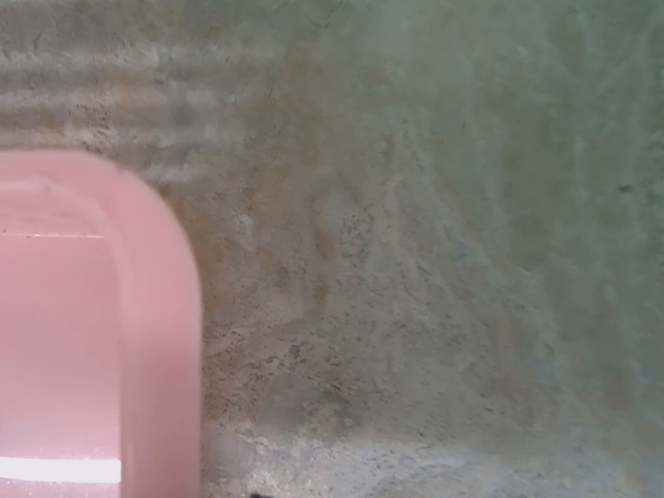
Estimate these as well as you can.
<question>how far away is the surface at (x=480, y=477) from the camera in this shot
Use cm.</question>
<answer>14.9</answer>
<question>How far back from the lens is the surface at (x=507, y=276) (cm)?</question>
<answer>14.7</answer>
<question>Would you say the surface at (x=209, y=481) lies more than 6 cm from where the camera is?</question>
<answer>Yes.</answer>
